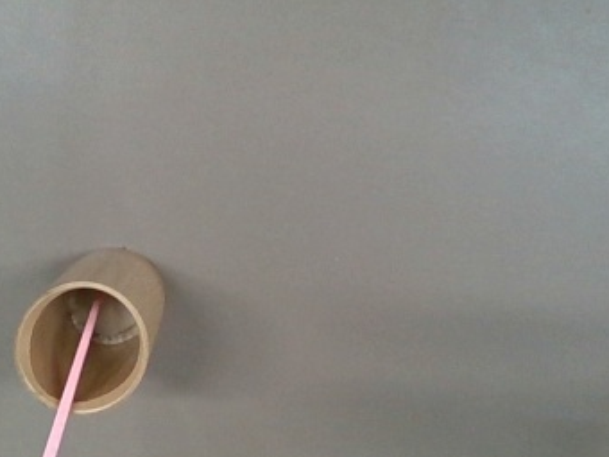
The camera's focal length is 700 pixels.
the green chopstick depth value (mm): not in frame
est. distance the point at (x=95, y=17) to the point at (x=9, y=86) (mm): 82
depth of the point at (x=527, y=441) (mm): 577
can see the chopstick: yes
